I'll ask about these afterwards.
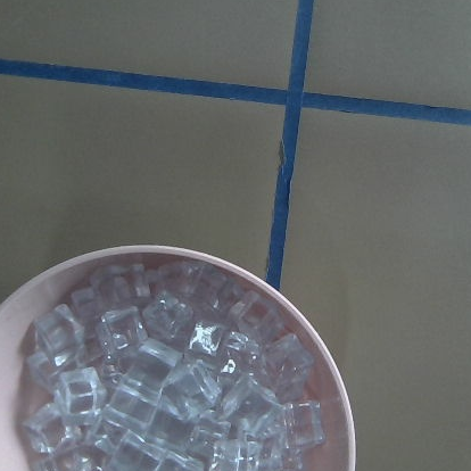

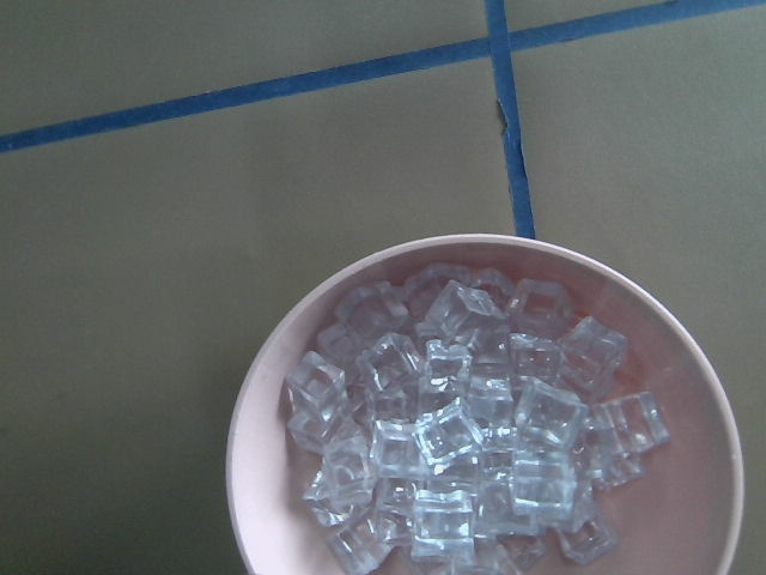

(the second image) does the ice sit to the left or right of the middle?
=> Right.
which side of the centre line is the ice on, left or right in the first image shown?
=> Left.
